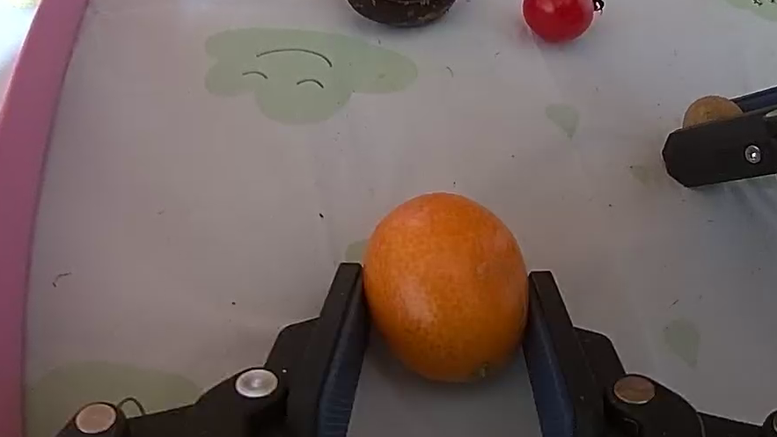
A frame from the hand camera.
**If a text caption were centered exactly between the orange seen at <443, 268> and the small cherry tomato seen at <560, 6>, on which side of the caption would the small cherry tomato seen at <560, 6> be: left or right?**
right

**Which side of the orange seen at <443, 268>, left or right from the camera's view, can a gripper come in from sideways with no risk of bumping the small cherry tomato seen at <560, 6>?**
left

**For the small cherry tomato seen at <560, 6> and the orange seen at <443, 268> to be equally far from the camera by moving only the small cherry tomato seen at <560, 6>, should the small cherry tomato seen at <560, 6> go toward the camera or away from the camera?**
toward the camera

